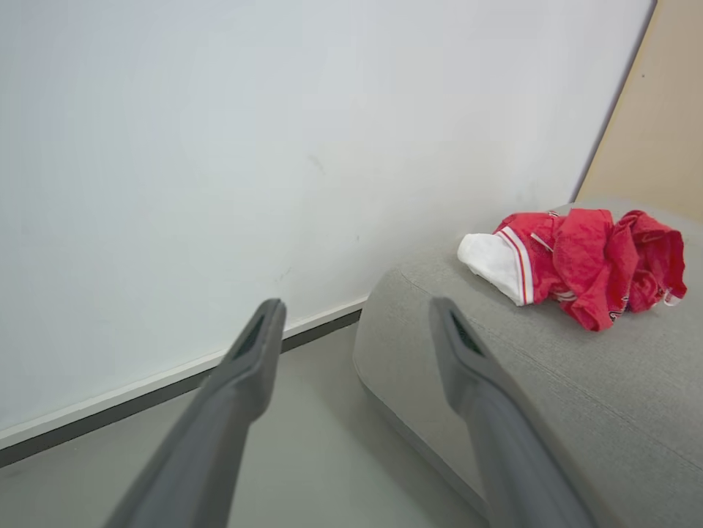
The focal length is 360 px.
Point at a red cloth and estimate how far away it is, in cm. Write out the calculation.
Position in the image: (601, 265)
Endpoints: (587, 209), (596, 330)
Size in pixels = sqrt((596 - 587)^2 + (330 - 209)^2) = 121 px
Physical size ≈ 14.8 cm
Distance = focal length * physical size / size in pixels = 360 * 14.8 / 121 = 44.0 cm
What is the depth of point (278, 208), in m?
0.64
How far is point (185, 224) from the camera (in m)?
0.55
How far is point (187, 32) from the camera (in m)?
0.43
